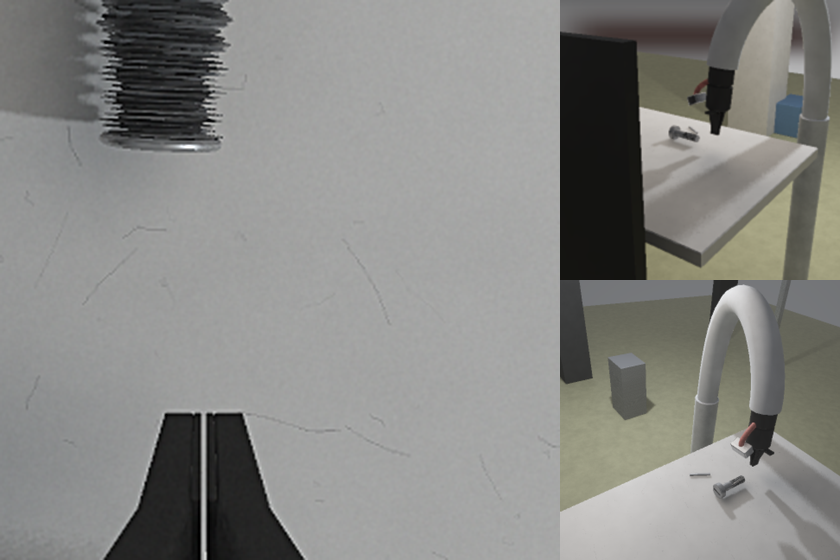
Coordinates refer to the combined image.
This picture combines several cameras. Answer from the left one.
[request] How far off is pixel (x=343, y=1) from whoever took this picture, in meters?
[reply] Close to 0.100 m.
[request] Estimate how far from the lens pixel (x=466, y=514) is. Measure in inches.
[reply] Maybe 5.3 in.
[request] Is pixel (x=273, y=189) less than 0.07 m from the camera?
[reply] no
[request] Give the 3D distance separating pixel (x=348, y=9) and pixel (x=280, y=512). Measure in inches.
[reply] Somewhere around 4.3 in.
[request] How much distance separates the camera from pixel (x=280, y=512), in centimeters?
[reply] It's about 13.2 cm away.
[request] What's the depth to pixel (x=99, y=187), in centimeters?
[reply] Depth: 10.6 cm.
